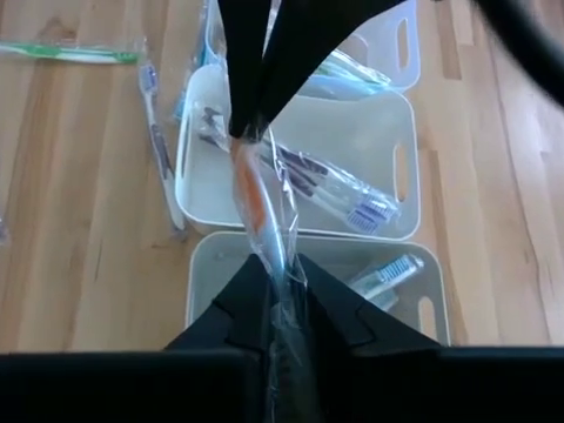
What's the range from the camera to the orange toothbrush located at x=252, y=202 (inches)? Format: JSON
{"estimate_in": 4.7}
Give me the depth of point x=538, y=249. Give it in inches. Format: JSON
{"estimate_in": 16.9}
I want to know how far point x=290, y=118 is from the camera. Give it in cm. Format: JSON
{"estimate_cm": 37.0}
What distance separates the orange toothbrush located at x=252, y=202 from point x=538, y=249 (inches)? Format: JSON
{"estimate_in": 16.6}
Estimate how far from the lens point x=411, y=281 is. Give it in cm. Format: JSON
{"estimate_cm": 32.6}
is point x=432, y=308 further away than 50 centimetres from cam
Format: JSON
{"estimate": false}
